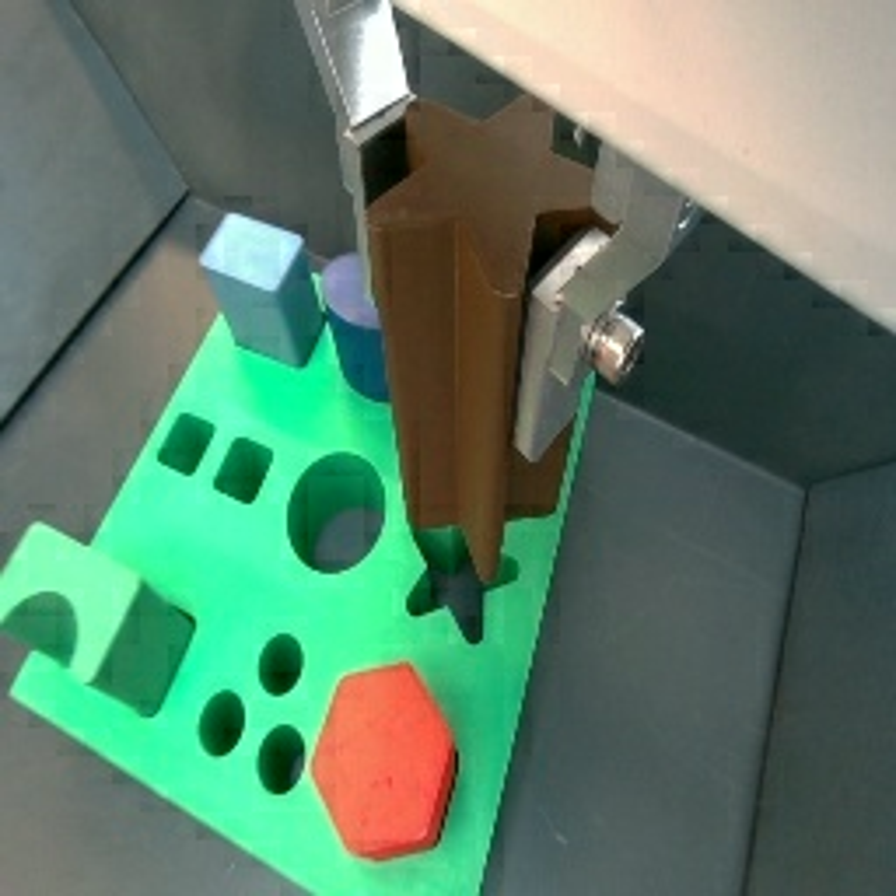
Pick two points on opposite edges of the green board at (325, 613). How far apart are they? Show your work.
True size ≈ 22.8 cm
Opposite edges: (118, 501), (517, 718)
Apparent size = √((517 − 118)² + (718 − 501)²) = 454 px
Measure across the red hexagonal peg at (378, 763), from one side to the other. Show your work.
True size ≈ 4.8 cm
Opposite edges: (317, 779), (453, 745)
Apparent size = √((453 − 317)² + (779 − 745)²) = 140 px
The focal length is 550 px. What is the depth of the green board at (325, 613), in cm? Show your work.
Depth = focal length × true size ÷ apparent size = 550 × 22.8 ÷ 454 = 27.6 cm
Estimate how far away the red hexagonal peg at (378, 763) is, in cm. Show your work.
Depth = focal length × true size ÷ apparent size = 550 × 4.8 ÷ 140 = 18.9 cm
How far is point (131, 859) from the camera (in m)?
0.274
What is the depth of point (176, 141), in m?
0.443
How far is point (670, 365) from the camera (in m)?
0.328
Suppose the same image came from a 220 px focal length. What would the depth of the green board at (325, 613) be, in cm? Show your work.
Depth = focal length × true size ÷ apparent size = 220 × 22.8 ÷ 454 = 11.0 cm
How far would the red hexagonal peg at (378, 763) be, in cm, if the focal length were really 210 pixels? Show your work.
Depth = focal length × true size ÷ apparent size = 210 × 4.8 ÷ 140 = 7.2 cm
